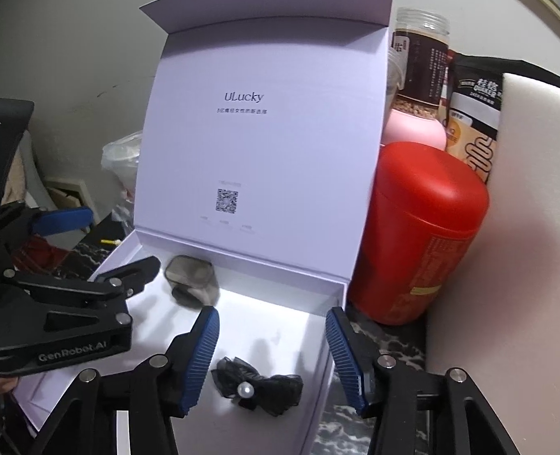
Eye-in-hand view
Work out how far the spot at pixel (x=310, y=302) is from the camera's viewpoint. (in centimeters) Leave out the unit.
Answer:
22.2
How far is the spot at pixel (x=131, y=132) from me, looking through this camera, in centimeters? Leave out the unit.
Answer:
47.5
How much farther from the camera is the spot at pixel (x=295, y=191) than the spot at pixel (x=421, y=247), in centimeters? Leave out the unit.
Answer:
3.7
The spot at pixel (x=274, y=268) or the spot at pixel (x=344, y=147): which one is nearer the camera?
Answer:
spot at pixel (x=344, y=147)
